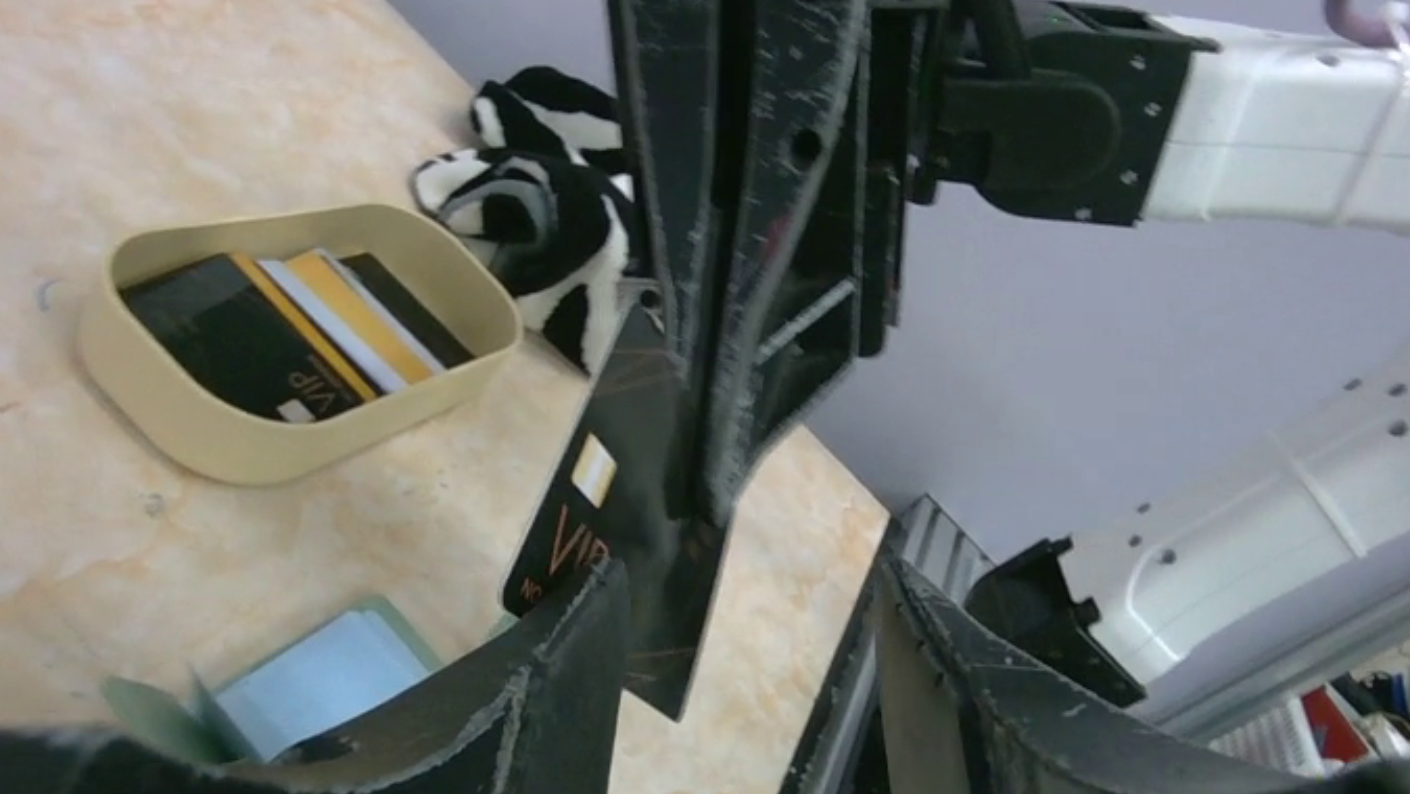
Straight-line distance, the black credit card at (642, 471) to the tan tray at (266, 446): 21 centimeters.
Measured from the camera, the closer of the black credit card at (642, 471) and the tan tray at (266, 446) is the black credit card.
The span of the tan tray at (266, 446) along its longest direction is 19 centimeters.
